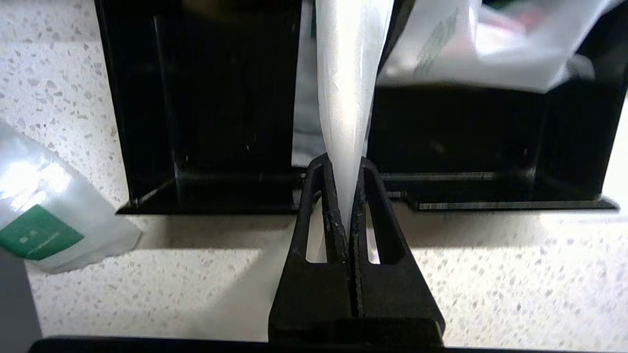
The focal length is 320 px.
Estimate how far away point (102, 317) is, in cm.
21.1
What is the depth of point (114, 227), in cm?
18.3
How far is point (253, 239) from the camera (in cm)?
19.7
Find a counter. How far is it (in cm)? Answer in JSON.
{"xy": [146, 285], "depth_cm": 20.5}
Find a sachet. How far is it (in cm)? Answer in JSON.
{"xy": [44, 230], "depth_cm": 16.4}
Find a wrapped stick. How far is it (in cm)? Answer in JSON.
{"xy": [351, 98], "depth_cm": 11.7}
